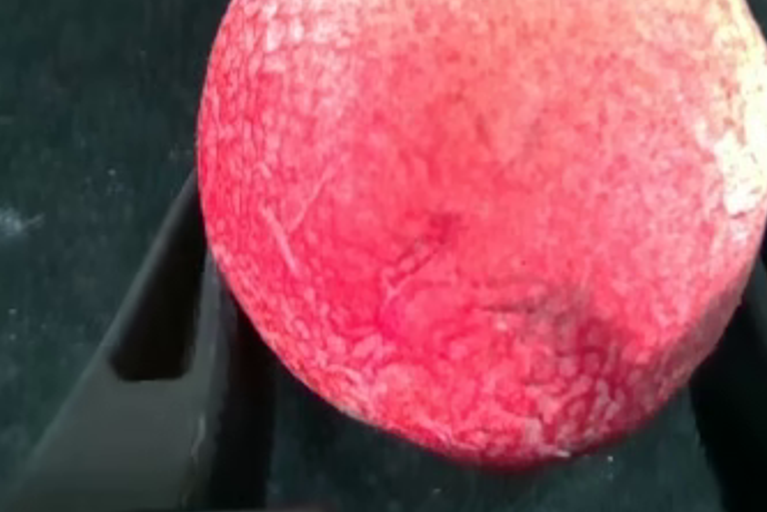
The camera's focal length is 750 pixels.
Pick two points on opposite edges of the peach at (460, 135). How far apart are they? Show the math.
True size ~ 5.7 cm
Opposite edges: (219, 30), (749, 262)
Size in the image = sqrt((749 - 219)**2 + (262 - 30)**2) = 579 px
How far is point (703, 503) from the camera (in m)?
0.126
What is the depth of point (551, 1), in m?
0.064
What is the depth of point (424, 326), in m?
0.065
